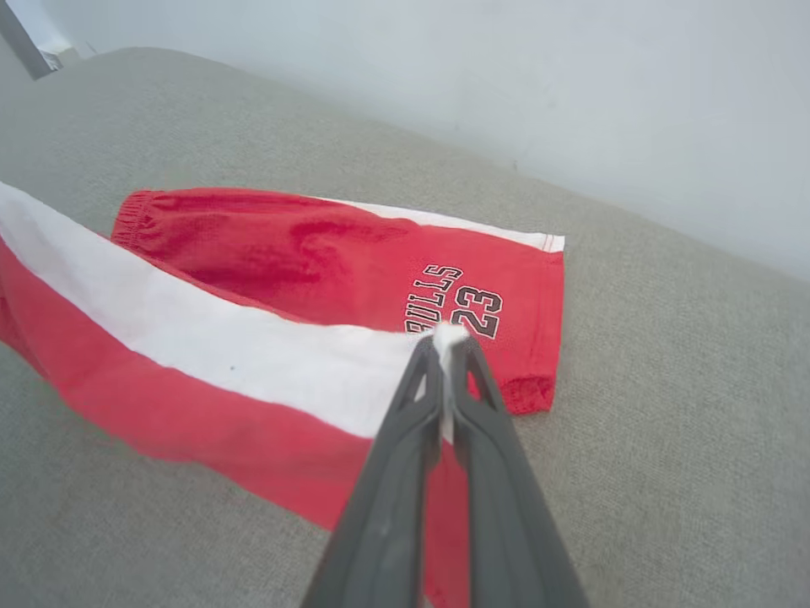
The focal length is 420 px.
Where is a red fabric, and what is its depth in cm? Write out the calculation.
Pixel: (339, 264)
Opposite edges: (112, 232), (560, 338)
Apparent size = sqrt((560 - 112)**2 + (338 - 232)**2) = 460 px
Real size ~ 30.7 cm
Distance from the camera = focal length * real size / apparent size = 420 * 30.7 / 460 = 28.0 cm
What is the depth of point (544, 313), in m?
0.29
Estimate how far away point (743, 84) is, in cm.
38.8
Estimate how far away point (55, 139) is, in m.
0.38
